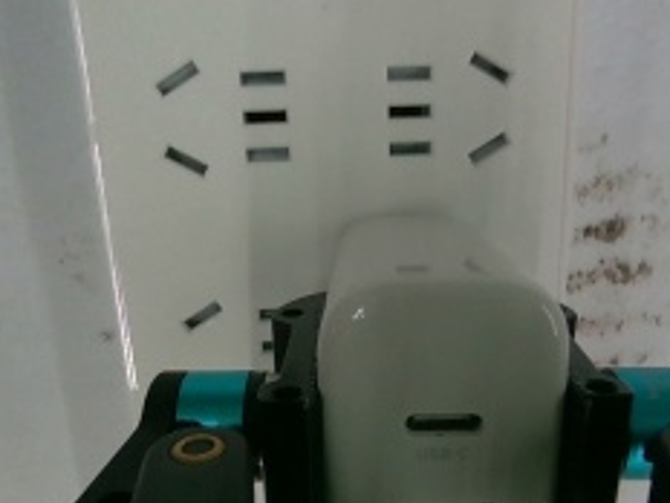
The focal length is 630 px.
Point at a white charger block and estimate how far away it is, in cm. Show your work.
Location: (443, 339)
Opposite edges: (327, 429), (558, 429)
Apparent span = 558 - 327 = 231 px
Real span: about 2.9 cm
Depth = focal length * real span / apparent span = 630 * 2.9 / 231 = 7.9 cm
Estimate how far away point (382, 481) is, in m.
0.08
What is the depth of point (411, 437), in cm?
7.8
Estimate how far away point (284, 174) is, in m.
0.11
